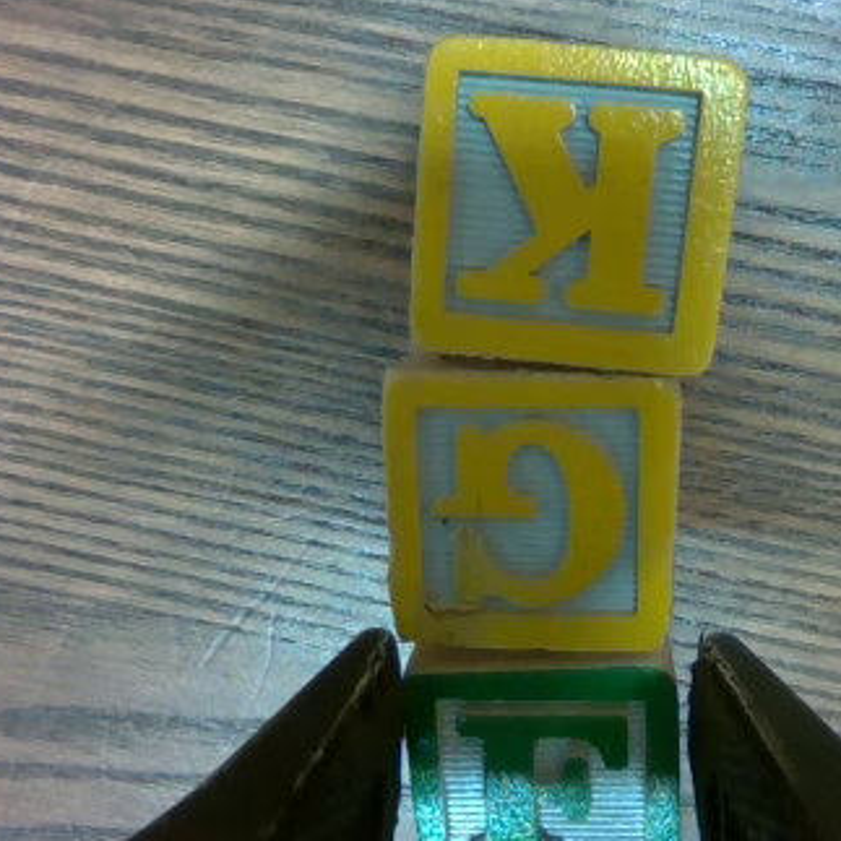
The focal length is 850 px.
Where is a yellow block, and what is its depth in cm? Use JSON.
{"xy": [529, 451], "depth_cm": 8.4}
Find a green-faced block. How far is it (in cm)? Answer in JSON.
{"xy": [540, 740], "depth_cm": 8.7}
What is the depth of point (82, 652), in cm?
12.7
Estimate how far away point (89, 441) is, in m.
0.119
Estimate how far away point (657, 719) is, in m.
0.086
